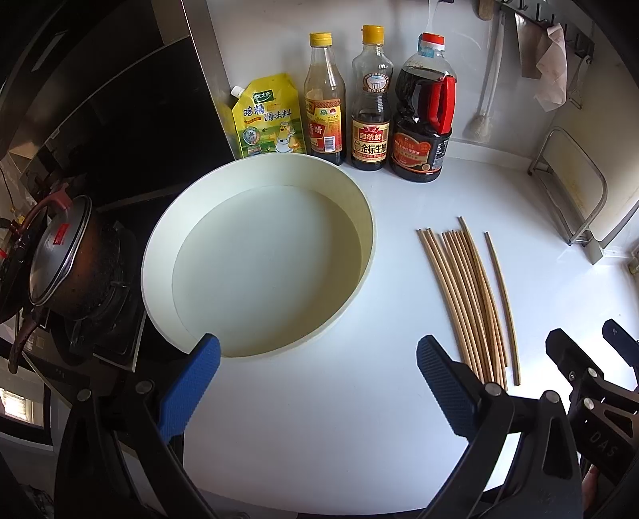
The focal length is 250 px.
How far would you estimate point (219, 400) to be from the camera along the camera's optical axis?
9.34 inches

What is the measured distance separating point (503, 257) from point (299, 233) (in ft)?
1.036

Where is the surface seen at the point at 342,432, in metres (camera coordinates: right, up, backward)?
(0.025, -0.175, -0.215)

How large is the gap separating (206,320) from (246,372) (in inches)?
3.11

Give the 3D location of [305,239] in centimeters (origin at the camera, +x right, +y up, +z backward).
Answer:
(-1.8, 3.5, -31.6)

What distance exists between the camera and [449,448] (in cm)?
18.8

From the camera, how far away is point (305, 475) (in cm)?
19.0

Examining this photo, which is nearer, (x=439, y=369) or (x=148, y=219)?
(x=439, y=369)

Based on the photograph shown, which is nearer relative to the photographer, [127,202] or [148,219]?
[148,219]

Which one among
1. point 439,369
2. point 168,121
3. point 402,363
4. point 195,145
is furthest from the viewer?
point 195,145

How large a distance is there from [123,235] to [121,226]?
0.044m

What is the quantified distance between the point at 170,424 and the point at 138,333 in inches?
12.78

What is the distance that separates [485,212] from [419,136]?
176 millimetres

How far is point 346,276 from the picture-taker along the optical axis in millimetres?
285

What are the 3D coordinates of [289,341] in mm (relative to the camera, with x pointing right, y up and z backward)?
(-31, -79, -251)

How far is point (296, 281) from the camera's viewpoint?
0.287 m

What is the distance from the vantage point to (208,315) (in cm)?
27.2

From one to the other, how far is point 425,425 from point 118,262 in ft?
1.538

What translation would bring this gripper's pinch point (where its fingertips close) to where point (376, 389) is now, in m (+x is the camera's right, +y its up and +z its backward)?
(0.063, -0.099, -0.106)

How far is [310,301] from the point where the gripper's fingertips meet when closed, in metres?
0.143

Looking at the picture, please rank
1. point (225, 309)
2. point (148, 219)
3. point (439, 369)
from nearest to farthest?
1. point (439, 369)
2. point (225, 309)
3. point (148, 219)

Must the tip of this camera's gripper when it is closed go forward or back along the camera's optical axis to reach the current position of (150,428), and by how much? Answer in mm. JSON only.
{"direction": "back", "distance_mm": 86}

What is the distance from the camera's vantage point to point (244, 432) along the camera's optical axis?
21.8 cm

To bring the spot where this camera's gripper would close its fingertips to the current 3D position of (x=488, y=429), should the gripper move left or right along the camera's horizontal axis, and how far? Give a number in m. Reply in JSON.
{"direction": "right", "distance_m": 0.048}

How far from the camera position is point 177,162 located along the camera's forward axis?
386 millimetres

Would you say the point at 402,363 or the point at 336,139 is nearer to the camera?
the point at 402,363

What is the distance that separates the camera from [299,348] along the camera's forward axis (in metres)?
0.267
